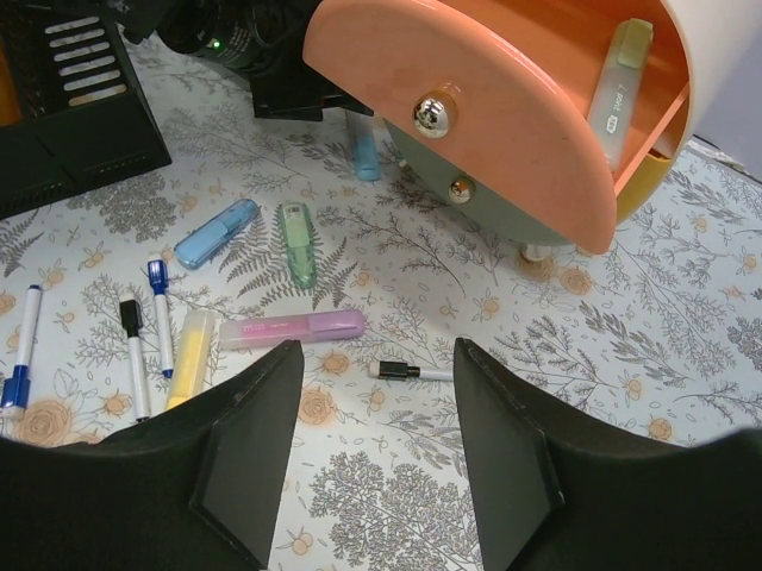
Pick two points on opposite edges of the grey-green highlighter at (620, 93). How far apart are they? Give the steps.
Physical size: about 2.3 cm
Edge pixels: (596, 87), (636, 98)
Size in pixels = sqrt((636 - 596)^2 + (98 - 87)^2) = 41 px
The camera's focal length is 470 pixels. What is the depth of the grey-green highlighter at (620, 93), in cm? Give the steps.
Distance = focal length * physical size / size in pixels = 470 * 2.3 / 41 = 26.4 cm
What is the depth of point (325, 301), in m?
0.411
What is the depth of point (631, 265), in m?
0.447
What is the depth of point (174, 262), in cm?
41.6
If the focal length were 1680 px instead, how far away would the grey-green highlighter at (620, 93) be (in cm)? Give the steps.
Distance = focal length * physical size / size in pixels = 1680 * 2.3 / 41 = 94.2 cm
